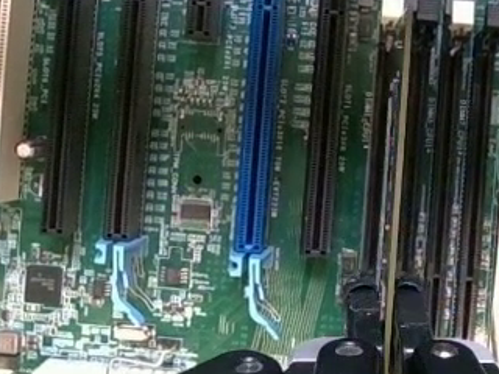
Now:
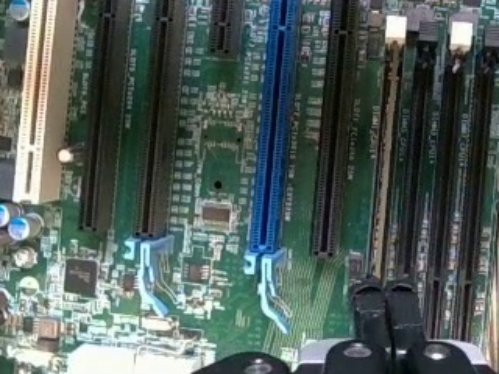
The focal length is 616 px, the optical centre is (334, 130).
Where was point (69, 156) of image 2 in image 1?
[29, 151]
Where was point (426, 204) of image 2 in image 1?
[423, 197]
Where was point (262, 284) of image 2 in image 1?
[250, 287]
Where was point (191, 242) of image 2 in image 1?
[167, 243]
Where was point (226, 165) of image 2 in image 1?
[207, 158]
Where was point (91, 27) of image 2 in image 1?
[52, 7]
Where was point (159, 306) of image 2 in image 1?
[134, 314]
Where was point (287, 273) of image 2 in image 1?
[275, 274]
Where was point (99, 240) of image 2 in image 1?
[64, 243]
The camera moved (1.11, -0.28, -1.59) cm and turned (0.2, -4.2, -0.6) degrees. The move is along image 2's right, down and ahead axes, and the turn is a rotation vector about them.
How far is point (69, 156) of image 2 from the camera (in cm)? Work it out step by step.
Same point in image 1: (29, 151)
Lens distortion: small
Without the rotation = (29, 151) rotated by (-0.2, 4.2, 0.6) degrees = (83, 150)
Shift in x = 83 - 69 = 14 px
Pixels from centre = 83 - 334 = -251 px
Depth = (focal length × move right - pixels from centre × move ahead) / shift = (616 × 1.11 - (-251) × (-1.59)) / 14 = (683.76 - 399.09) / 14 = 284.67 / 14 = 20.3 cm
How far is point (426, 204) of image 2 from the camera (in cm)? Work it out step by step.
Same point in image 1: (423, 197)
Lens distortion: small
Without the rotation = (423, 197) rotated by (-0.2, 4.2, 0.6) degrees = (469, 201)
Shift in x = 469 - 426 = 43 px
Pixels from centre = 469 - 334 = 135 px
Depth = (focal length × move right - pixels from centre × move ahead) / shift = (616 × 1.11 - 135 × (-1.59)) / 43 = (683.76 - (-214.65)) / 43 = 898.41 / 43 = 20.9 cm
